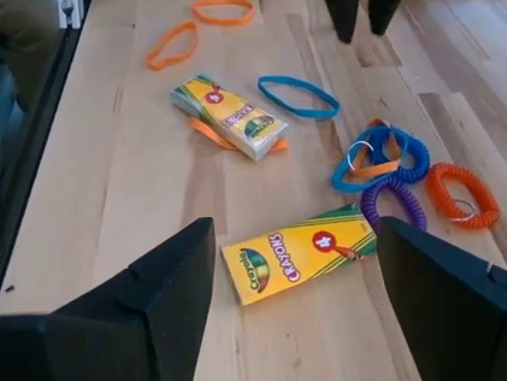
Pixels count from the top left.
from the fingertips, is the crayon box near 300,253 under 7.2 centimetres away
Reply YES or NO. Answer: NO
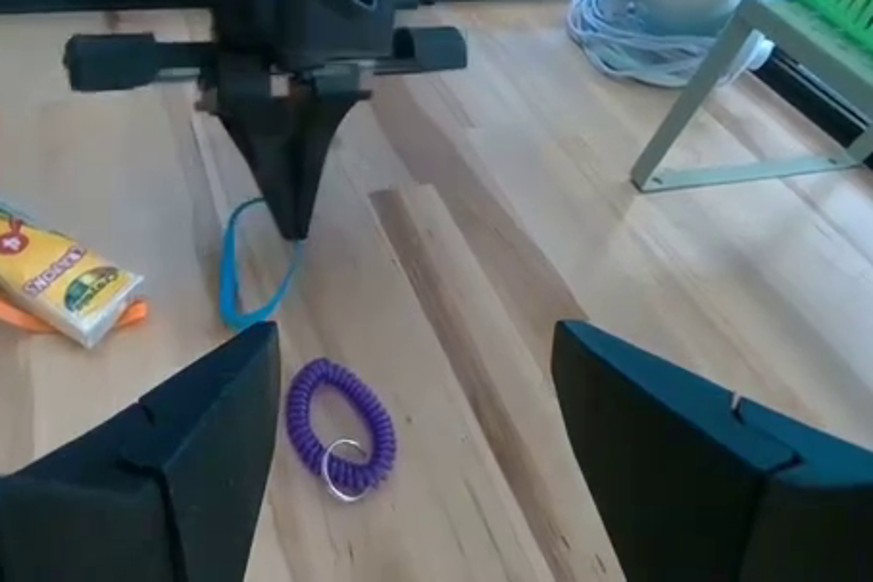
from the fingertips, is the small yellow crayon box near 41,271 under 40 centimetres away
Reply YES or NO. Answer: YES
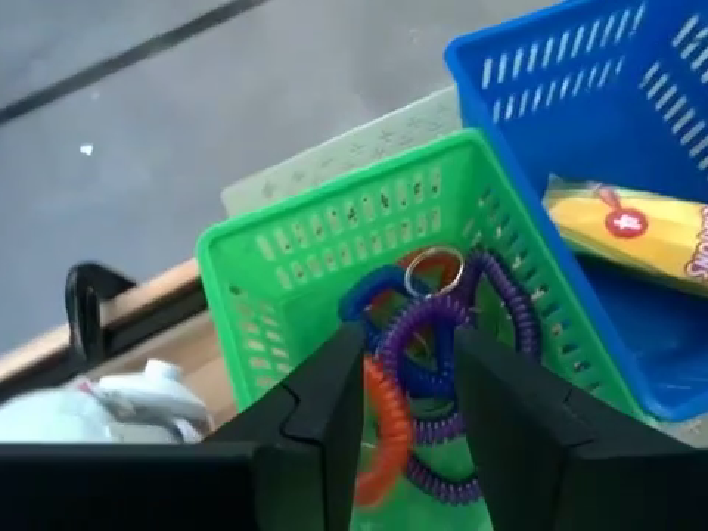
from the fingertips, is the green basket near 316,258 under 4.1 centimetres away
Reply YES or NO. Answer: NO
